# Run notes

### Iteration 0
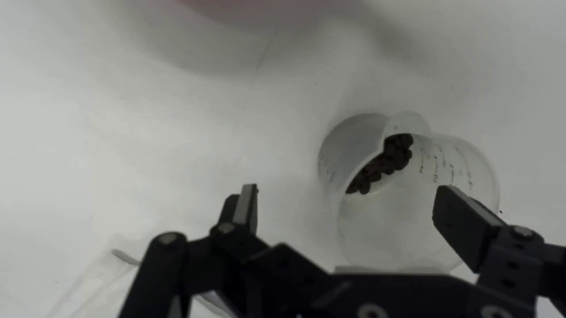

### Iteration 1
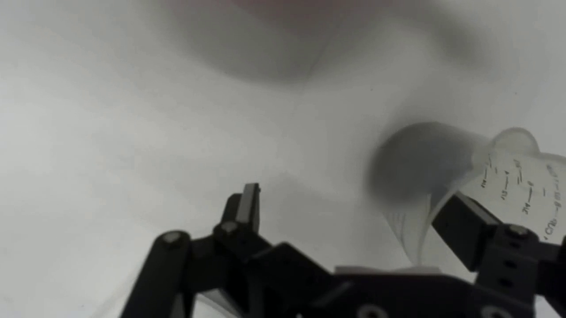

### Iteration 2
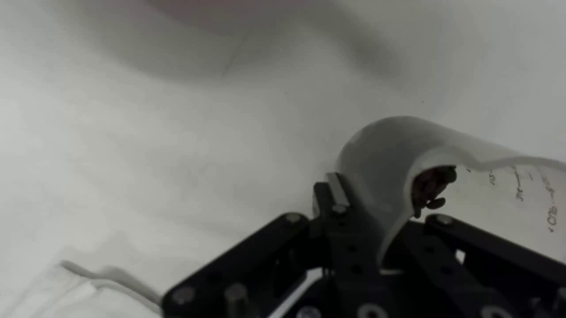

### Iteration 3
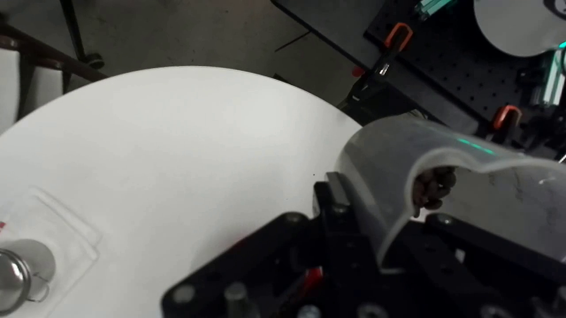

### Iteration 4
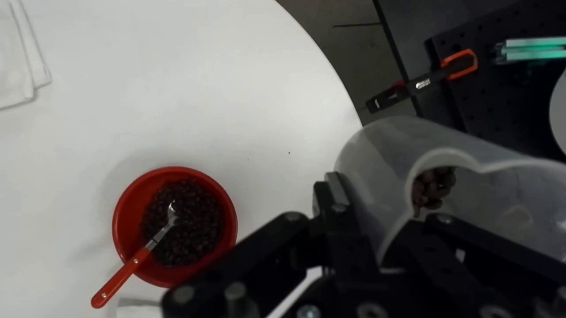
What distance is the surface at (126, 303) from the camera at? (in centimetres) About 48.1 centimeters
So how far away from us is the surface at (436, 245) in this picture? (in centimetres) About 10.0 centimeters
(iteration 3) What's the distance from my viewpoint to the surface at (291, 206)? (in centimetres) About 55.4 centimeters
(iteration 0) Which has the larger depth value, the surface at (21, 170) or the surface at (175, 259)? The surface at (21, 170)
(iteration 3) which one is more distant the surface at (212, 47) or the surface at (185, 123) The surface at (212, 47)
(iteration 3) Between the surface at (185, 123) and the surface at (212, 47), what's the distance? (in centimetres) About 90.1 centimeters
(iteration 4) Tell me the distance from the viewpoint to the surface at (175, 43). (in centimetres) About 48.1 centimeters
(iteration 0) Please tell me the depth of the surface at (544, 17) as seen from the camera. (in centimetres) About 21.6 centimeters
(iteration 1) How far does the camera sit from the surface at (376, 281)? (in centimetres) About 9.3 centimeters
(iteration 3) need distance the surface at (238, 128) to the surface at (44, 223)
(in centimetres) About 34.3 centimeters
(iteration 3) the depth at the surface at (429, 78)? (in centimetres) About 50.2 centimeters
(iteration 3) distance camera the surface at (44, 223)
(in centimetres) About 51.9 centimeters
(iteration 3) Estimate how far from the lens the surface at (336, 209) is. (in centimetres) About 12.9 centimeters
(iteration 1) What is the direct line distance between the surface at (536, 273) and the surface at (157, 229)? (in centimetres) About 20.8 centimeters
